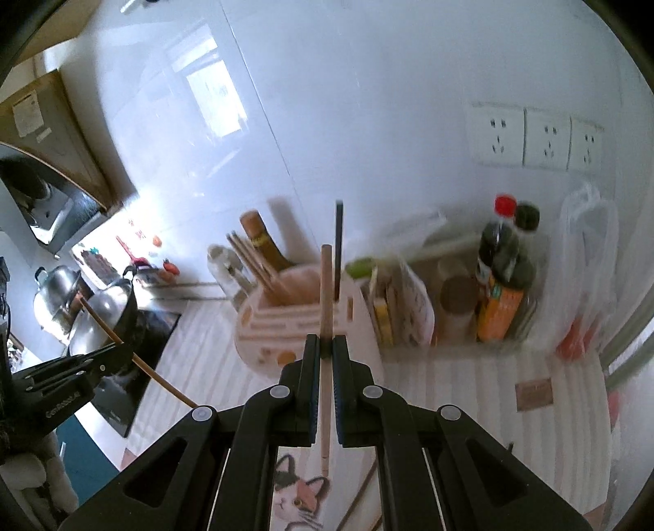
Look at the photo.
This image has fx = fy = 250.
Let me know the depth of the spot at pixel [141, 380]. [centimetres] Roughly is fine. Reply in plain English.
Measured from the camera, the spot at pixel [141, 380] is 48 centimetres away.
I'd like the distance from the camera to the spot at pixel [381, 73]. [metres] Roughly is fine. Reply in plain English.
The depth of the spot at pixel [381, 73] is 0.22 metres.
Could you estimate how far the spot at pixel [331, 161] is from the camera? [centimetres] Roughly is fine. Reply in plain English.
The z-distance from the camera to the spot at pixel [331, 161] is 33 centimetres.
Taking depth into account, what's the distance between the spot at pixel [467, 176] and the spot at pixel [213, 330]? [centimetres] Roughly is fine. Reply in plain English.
The spot at pixel [213, 330] lies at a distance from the spot at pixel [467, 176] of about 60 centimetres.
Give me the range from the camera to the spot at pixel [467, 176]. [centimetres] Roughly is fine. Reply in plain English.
Measured from the camera, the spot at pixel [467, 176] is 29 centimetres away.
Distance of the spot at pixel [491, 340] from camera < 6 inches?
no
